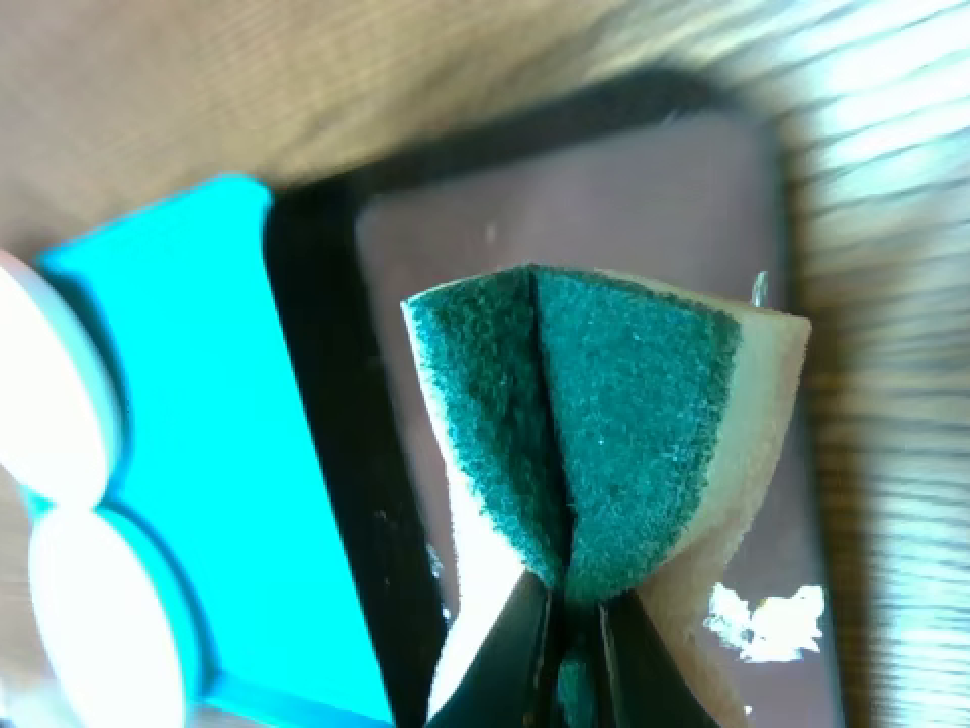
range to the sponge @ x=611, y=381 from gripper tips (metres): 0.03
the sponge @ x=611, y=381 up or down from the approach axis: up
